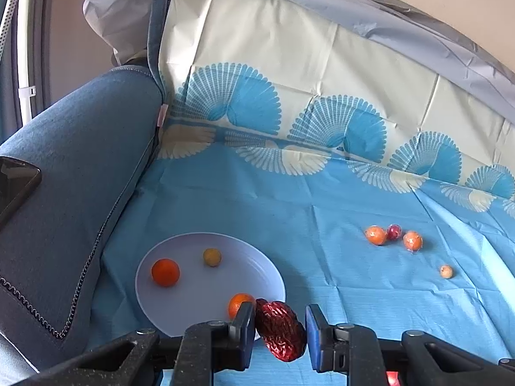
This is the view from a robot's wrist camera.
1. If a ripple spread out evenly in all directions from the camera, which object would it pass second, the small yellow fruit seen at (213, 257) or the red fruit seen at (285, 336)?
the small yellow fruit
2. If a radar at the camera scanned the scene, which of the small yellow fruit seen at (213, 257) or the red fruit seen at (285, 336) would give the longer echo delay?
the small yellow fruit
